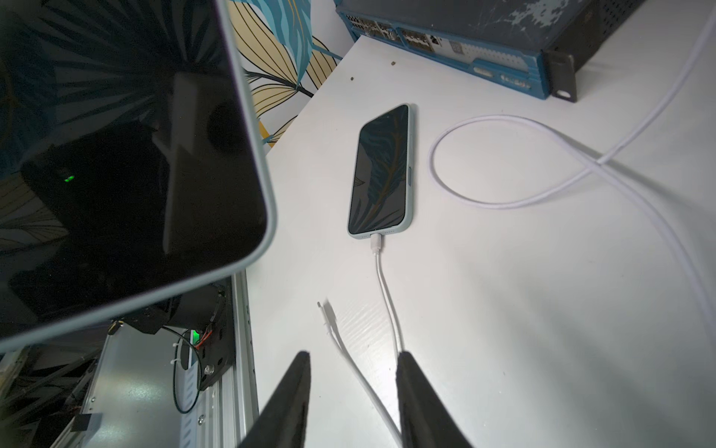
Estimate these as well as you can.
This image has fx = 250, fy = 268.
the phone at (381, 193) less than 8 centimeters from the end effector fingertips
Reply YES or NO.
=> NO
